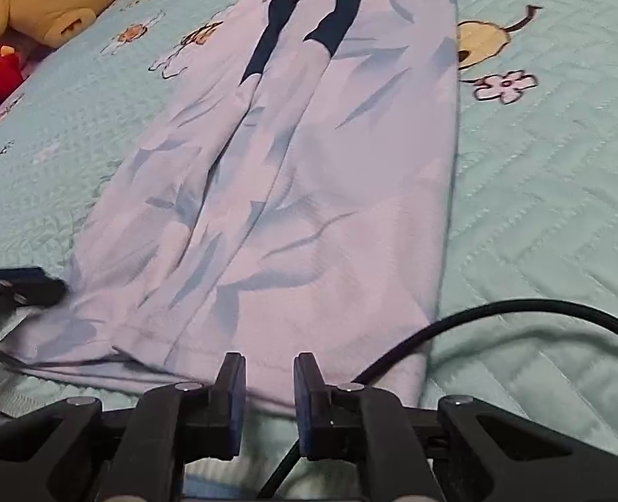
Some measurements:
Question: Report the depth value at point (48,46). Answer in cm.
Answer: It's roughly 119 centimeters from the lens.

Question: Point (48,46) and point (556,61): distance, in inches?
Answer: Around 55 inches, point to point.

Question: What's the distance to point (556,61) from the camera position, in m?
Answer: Depth: 0.23 meters.

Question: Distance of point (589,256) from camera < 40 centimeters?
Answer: Yes

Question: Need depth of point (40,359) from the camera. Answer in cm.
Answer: Depth: 25 centimeters.

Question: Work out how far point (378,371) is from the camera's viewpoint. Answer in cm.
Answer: Looks like 16 centimeters.

